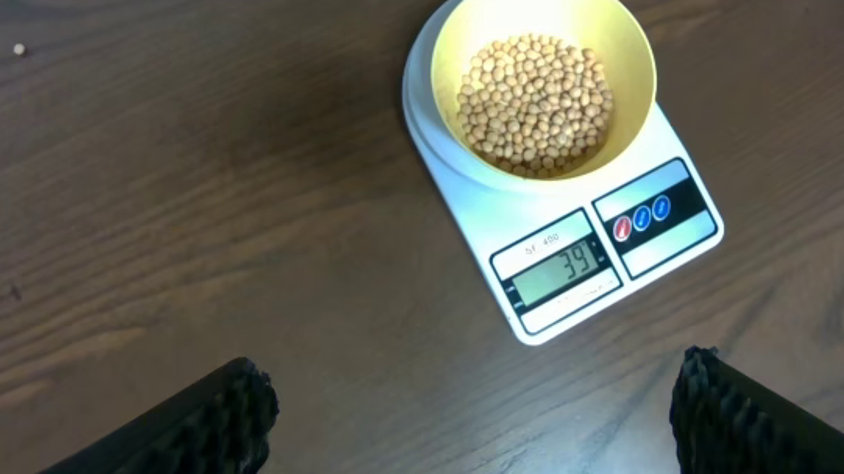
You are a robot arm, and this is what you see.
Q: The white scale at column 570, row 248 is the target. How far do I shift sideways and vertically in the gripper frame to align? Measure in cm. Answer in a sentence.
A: Shift 5.9 centimeters right and 8.8 centimeters down.
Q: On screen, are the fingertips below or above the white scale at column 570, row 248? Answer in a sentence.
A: The fingertips appear below the white scale at column 570, row 248 in the image.
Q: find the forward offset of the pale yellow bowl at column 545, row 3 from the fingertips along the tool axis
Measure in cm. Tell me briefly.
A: Roughly 24.5 centimeters.
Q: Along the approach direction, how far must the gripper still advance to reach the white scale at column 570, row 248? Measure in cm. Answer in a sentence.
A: It's 19.9 centimeters.
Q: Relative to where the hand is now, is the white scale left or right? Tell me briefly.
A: Right.
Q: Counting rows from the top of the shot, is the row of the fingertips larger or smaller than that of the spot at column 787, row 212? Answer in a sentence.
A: The row number is larger for the fingertips.
